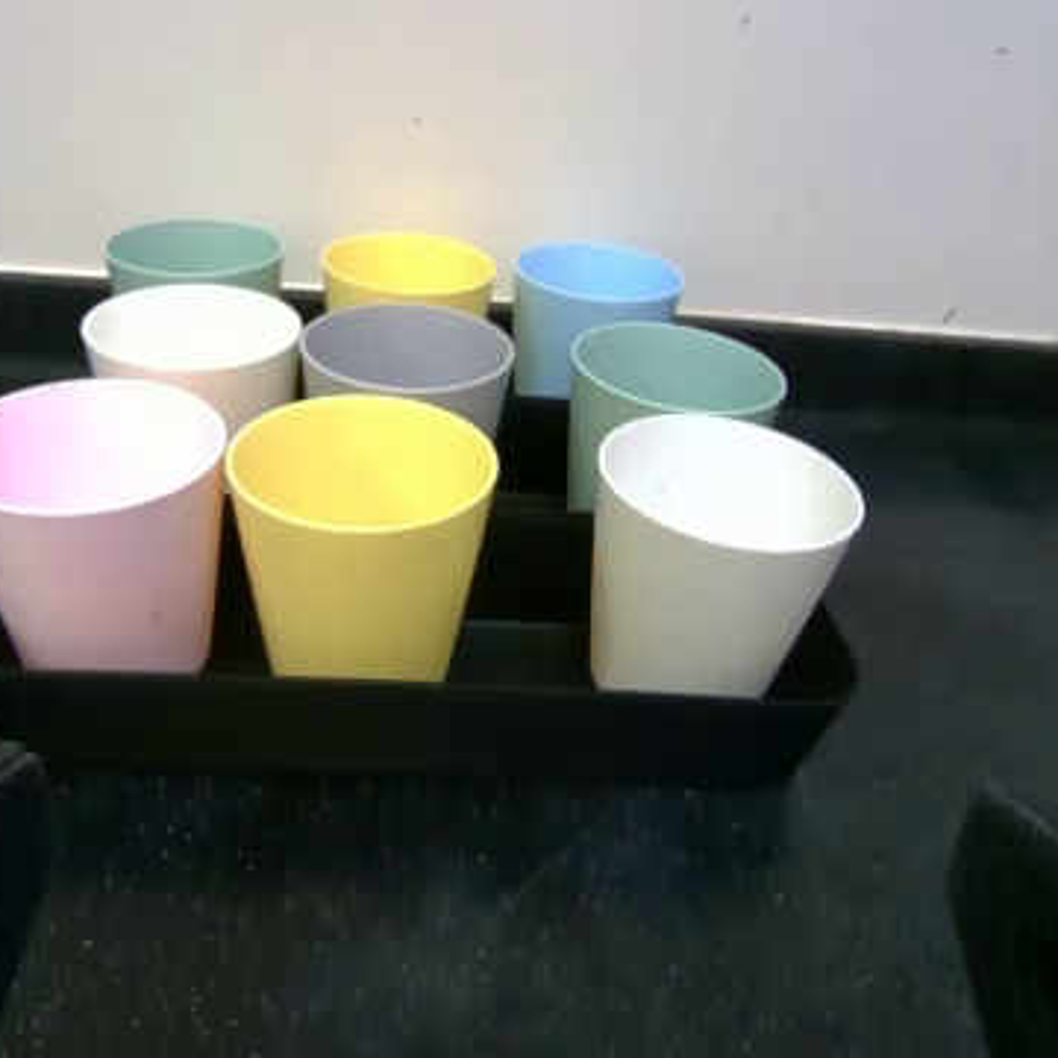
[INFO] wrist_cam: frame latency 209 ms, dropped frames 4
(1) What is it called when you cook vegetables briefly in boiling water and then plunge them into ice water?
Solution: Blanching
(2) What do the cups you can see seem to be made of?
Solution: Plastic
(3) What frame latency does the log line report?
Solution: 209 ms
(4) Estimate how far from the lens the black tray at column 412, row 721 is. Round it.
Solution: Roughly 27 cm
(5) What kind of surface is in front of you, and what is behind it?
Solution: A dark, speckled surface with a pale wall behind it.
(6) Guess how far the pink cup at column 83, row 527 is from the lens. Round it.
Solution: Roughly 24 cm
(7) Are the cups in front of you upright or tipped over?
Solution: Upright
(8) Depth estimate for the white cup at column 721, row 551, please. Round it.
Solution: Roughly 24 cm
